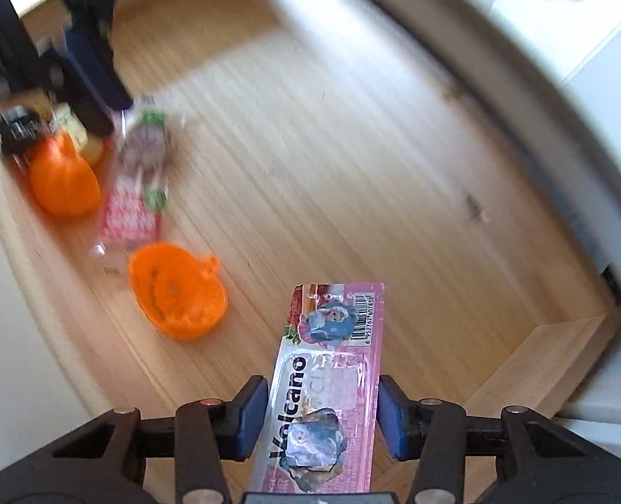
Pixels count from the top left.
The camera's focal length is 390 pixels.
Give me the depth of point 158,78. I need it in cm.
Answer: 30.5
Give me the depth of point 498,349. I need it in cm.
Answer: 25.2
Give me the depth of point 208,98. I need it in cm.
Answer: 30.1
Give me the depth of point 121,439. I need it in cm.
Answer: 7.0
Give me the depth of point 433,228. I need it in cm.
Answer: 27.5
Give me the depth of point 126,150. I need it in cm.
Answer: 26.3
